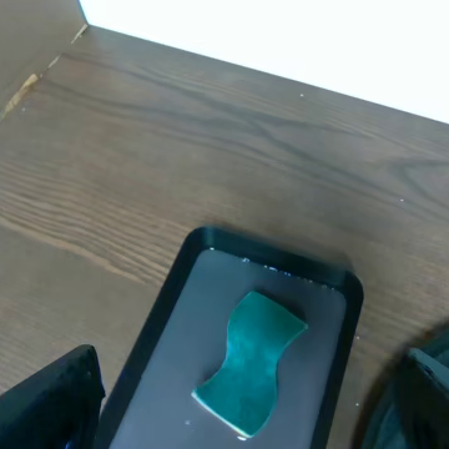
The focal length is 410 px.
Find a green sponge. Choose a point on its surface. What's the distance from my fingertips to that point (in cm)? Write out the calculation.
Where the fingertips would meet: at (243, 368), depth ≈ 9.5 cm
Green sponge: at (245, 422), depth ≈ 35.3 cm
Ahead = object depth - fingertip depth = 35.3 - 9.5 = 25.8 cm
Right of the fingertips ≈ -0.1 cm
Down from the fingertips ≈ 13.9 cm
Straight-line distance = √(ahead² + right² + down²) = √(25.8² + (-0.1)² + 13.9²) = 29.3 cm
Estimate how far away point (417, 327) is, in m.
0.415
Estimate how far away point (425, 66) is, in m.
0.483
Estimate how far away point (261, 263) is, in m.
0.447
